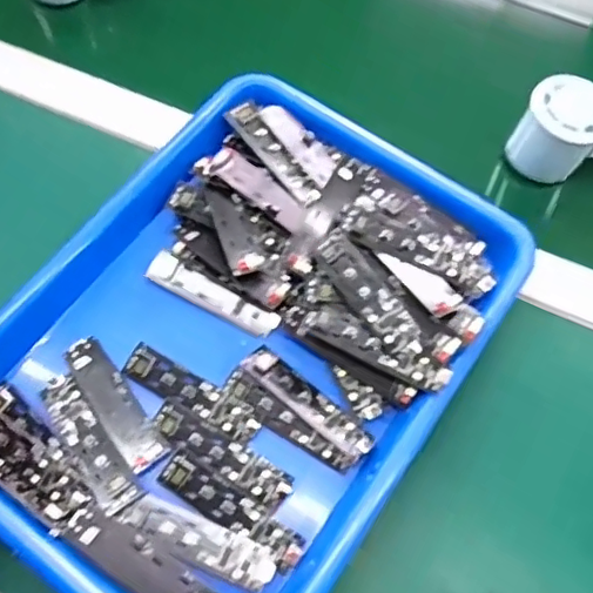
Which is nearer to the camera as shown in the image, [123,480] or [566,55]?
[123,480]

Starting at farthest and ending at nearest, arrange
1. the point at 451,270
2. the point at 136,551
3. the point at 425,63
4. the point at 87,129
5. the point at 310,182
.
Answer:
the point at 425,63
the point at 87,129
the point at 310,182
the point at 451,270
the point at 136,551

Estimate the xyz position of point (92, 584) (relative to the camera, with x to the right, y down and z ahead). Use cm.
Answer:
(-10.9, 15.3, 36.7)

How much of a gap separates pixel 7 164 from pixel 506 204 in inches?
17.53

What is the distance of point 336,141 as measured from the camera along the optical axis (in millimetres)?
473

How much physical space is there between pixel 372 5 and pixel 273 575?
93.2 cm

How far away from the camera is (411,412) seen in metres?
0.39

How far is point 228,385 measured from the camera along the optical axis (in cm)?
41.7

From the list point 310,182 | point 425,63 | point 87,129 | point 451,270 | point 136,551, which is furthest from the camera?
point 425,63

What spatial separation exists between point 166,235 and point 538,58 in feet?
2.99

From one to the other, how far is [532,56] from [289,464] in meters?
0.98

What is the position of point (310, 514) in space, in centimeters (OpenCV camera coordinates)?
(0.8, 12.5, 39.2)

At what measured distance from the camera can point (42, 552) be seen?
371 millimetres

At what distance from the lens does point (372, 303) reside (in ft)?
1.33

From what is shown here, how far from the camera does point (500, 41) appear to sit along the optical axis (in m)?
1.12

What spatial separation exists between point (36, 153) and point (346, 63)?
61.2cm

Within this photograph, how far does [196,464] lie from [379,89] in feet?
2.86

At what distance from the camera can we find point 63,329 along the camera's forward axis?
1.449 ft

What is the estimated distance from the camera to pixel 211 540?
15.12 inches

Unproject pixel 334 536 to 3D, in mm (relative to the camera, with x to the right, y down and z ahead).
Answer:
(21, 130, 371)

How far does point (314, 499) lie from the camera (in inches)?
15.57

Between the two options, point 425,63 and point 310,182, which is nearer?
point 310,182
